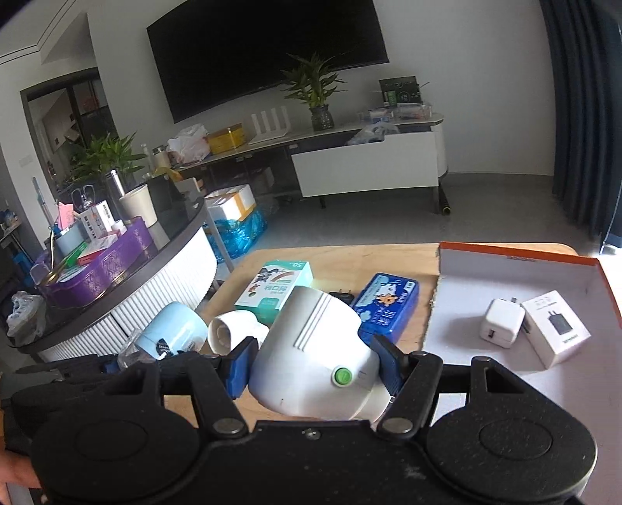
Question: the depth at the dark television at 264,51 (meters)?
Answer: 1.16

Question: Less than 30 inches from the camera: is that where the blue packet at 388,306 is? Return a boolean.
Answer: true

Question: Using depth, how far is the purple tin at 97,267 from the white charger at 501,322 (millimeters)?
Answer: 600

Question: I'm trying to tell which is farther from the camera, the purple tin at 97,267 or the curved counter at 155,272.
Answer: curved counter

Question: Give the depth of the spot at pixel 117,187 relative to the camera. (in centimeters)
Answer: 65

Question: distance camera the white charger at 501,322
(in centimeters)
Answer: 23

